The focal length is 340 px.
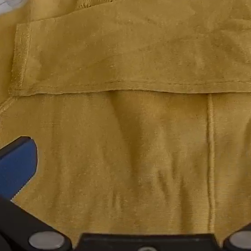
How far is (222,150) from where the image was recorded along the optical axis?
0.791 feet

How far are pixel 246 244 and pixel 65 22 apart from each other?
1.085 ft

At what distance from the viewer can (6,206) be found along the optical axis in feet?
0.242

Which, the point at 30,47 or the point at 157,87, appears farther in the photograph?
the point at 30,47

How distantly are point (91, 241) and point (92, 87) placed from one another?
0.246 m

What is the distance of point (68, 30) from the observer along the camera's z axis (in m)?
0.343

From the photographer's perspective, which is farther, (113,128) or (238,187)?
(113,128)

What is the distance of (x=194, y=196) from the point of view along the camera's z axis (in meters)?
0.236

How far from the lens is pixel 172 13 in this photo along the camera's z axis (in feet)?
0.987

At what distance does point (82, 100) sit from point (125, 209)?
0.108 metres

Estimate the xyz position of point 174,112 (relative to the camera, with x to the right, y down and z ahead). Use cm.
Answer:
(3.8, -1.0, 26.1)

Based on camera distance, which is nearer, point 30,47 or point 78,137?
point 78,137

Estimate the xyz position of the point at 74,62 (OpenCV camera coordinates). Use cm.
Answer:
(-5.0, -6.0, 32.3)

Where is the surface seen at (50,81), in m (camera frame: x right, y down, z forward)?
(-0.074, -0.041, 0.324)

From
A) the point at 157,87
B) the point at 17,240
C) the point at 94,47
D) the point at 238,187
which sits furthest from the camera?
the point at 94,47

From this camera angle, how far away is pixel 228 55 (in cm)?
26.1

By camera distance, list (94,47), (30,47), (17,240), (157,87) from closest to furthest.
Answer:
1. (17,240)
2. (157,87)
3. (94,47)
4. (30,47)

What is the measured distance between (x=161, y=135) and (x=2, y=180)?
16.4 cm

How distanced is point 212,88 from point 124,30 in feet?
0.353

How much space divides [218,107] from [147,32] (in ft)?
0.336

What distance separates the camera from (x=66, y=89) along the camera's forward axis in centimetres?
31.3

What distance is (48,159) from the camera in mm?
296

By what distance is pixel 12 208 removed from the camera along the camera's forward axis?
0.073 meters
